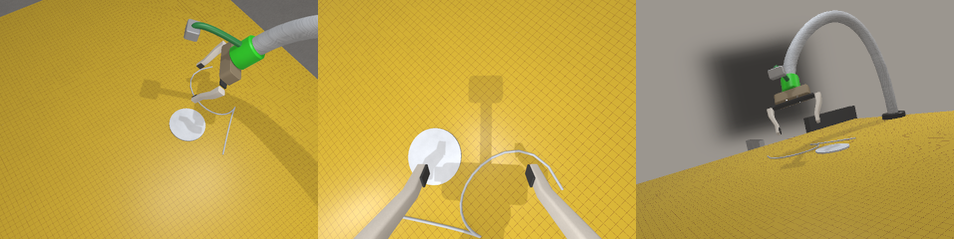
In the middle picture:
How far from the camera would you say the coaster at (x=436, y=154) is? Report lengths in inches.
It's roughly 8 in from the lens.
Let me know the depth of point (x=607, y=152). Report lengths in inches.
Roughly 7 in from the viewpoint.
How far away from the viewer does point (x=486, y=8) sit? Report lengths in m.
It's roughly 0.24 m from the lens.
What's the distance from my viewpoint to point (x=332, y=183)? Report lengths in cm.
24 cm or so.
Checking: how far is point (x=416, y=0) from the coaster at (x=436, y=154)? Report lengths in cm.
It comes to 31 cm.
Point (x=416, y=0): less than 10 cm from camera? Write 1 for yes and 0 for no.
0
